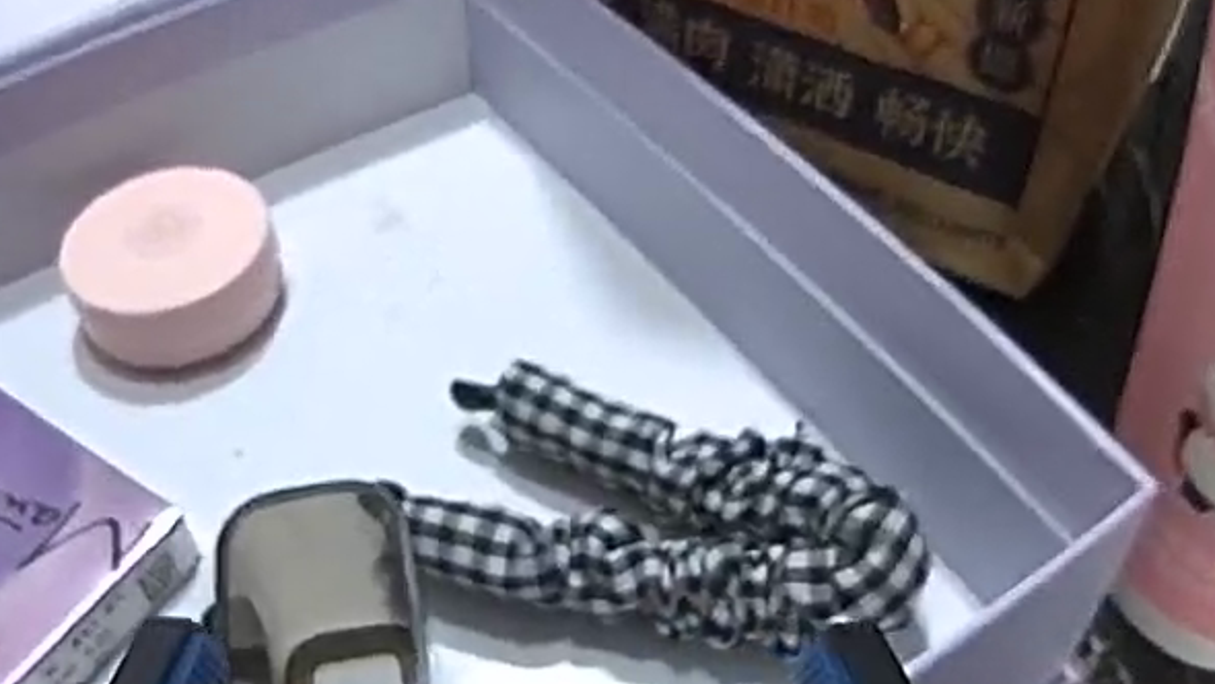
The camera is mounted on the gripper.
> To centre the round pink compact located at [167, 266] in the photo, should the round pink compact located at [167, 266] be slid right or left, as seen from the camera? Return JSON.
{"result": "right"}
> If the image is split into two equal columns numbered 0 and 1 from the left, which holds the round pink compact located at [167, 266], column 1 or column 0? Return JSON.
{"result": "column 0"}
